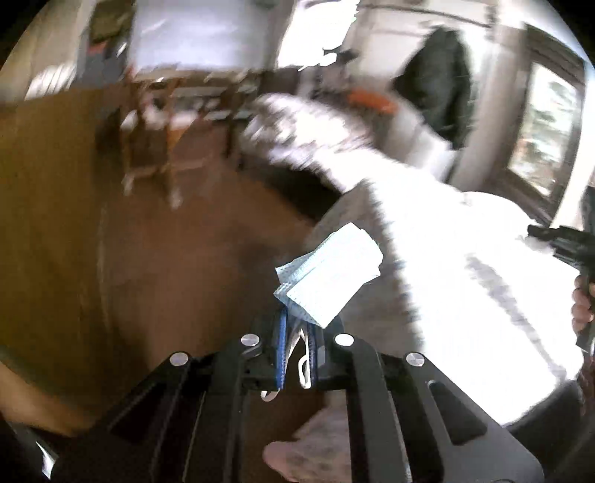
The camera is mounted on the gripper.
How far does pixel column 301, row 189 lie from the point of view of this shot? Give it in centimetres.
145.2 cm
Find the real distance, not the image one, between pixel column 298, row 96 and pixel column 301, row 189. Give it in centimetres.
172.1 cm
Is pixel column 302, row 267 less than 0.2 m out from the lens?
Yes
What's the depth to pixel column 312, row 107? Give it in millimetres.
1453 mm
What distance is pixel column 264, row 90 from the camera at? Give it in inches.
110.0 in
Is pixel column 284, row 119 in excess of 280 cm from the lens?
No
